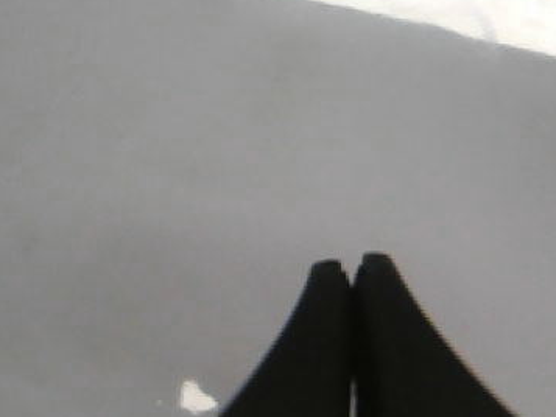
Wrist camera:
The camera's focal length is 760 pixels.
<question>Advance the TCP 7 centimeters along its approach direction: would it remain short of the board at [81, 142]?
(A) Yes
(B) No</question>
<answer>(A)</answer>
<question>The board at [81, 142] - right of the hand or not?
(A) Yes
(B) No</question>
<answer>(B)</answer>
